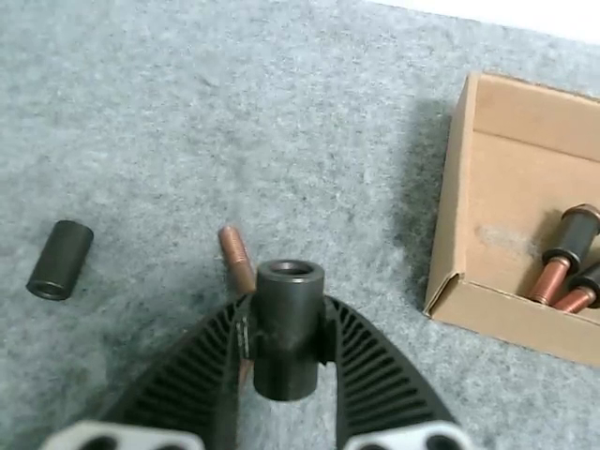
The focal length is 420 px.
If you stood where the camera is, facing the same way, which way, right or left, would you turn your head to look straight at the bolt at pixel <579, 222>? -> Right.
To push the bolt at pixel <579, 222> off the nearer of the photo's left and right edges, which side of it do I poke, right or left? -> Left.
